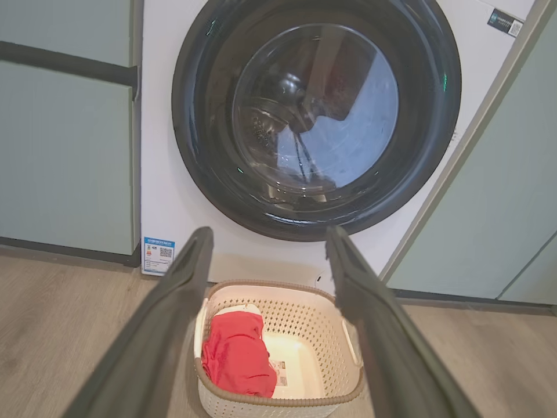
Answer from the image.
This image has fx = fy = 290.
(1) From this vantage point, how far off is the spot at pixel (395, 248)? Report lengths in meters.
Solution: 0.704 meters
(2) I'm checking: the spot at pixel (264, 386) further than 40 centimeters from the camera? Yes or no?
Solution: Yes
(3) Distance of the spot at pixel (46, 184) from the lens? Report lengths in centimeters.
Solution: 55.4 centimeters
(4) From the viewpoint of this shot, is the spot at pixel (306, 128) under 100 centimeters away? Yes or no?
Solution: Yes
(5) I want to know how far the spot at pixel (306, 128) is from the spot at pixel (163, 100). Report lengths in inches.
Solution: 10.2 inches
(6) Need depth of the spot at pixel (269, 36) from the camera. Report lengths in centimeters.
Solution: 43.7 centimeters
